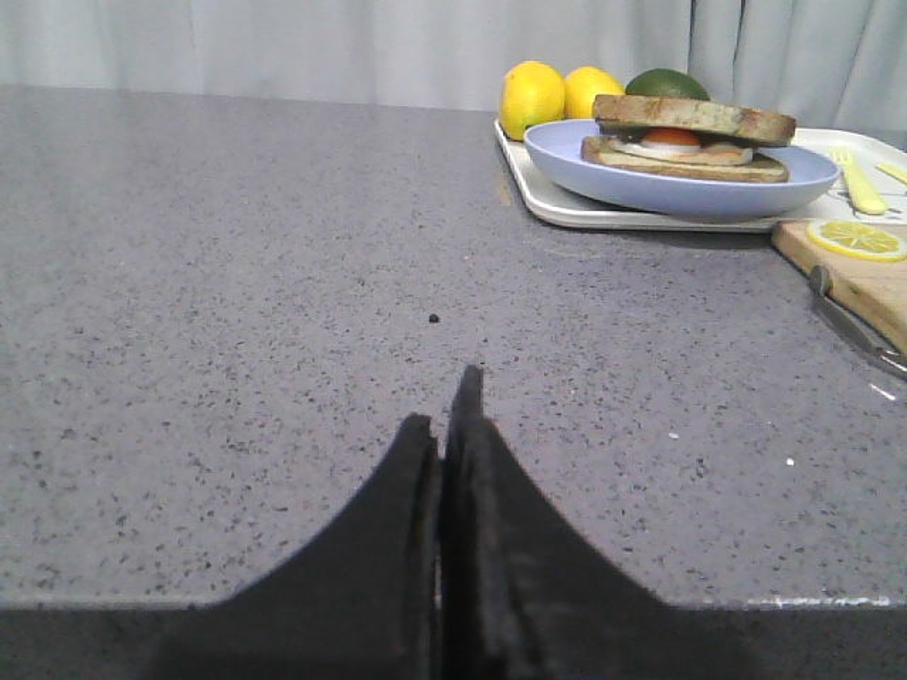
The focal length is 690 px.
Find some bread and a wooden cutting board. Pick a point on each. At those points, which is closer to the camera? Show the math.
Bread: pixel (621, 114), depth ≈ 49.6 cm
Wooden cutting board: pixel (870, 289), depth ≈ 37.0 cm
Comparison: 37.0 < 49.6
Closer to the camera: wooden cutting board
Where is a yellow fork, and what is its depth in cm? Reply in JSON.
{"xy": [868, 201], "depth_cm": 52.7}
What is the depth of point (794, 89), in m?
0.778
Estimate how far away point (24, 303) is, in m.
0.339
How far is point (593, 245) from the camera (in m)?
0.448
